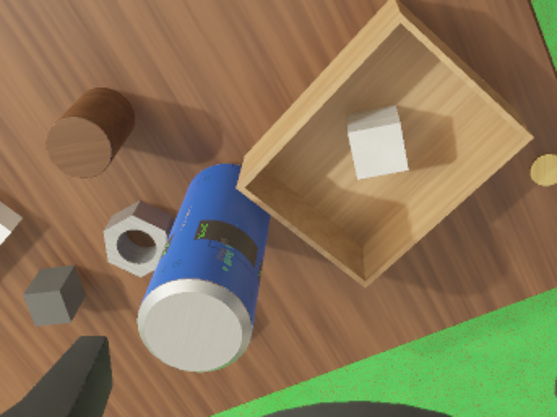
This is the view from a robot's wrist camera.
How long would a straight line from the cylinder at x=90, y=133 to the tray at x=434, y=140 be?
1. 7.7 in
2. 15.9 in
1
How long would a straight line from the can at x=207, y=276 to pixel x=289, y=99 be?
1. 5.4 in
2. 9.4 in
1
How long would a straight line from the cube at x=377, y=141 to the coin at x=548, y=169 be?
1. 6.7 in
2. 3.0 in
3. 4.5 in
3
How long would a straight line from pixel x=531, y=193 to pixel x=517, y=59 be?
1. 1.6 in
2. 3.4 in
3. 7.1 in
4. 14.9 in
2
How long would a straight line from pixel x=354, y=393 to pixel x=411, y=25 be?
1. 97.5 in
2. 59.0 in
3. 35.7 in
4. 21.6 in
2
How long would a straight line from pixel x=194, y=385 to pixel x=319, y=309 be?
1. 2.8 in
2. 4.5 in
2
